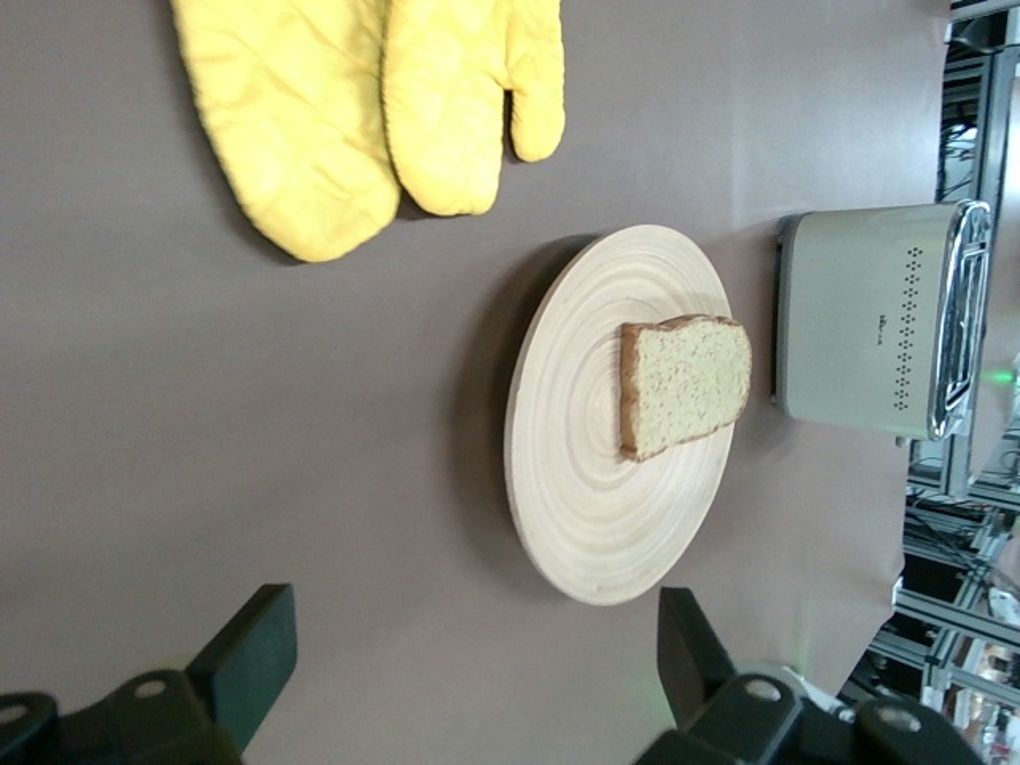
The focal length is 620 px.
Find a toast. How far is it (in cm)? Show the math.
Location: (686, 383)
Endpoints: (685, 316), (685, 442)
Size in pixels = 442 − 316 = 126 px
Real size ≈ 11.0 cm
Distance = focal length × real size / size in pixels = 620 × 11.0 / 126 = 54.1 cm
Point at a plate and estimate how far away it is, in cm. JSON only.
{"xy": [590, 478], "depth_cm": 49.7}
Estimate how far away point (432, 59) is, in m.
0.322
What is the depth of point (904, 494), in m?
1.276
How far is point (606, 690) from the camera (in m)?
0.576
